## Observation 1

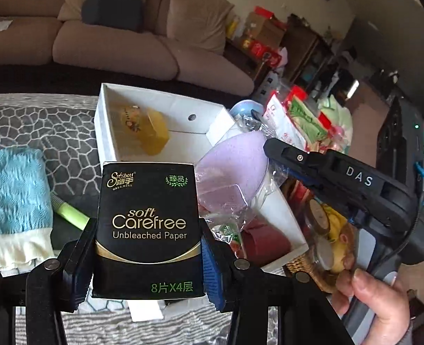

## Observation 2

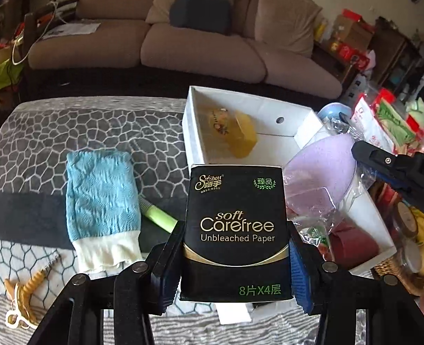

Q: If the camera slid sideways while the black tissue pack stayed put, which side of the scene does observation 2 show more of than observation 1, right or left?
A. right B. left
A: B. left
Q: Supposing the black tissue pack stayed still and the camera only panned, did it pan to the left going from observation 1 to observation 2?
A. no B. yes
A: B. yes
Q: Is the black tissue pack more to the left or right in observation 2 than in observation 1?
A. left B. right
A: B. right
